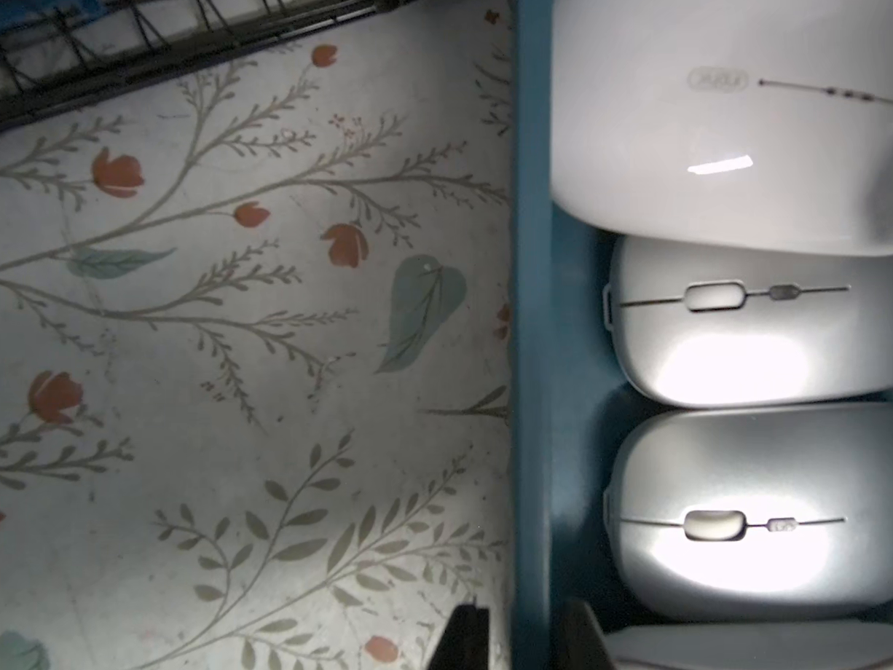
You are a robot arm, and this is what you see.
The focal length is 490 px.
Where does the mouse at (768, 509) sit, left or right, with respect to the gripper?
Right.
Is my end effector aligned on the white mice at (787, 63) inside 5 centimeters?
Nope.
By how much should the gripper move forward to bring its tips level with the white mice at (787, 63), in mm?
51 millimeters.
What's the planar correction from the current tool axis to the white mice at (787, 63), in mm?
Right by 56 millimeters and up by 92 millimeters.
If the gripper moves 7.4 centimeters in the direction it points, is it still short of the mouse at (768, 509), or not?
Nope.
